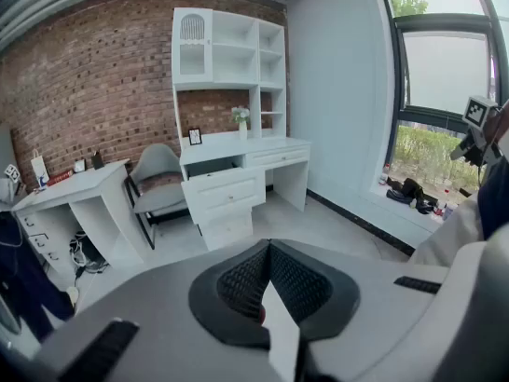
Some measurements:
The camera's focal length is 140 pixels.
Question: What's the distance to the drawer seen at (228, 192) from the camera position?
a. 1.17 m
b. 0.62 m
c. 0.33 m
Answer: b.

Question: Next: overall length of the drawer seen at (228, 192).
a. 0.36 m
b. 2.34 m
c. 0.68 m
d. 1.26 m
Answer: a.

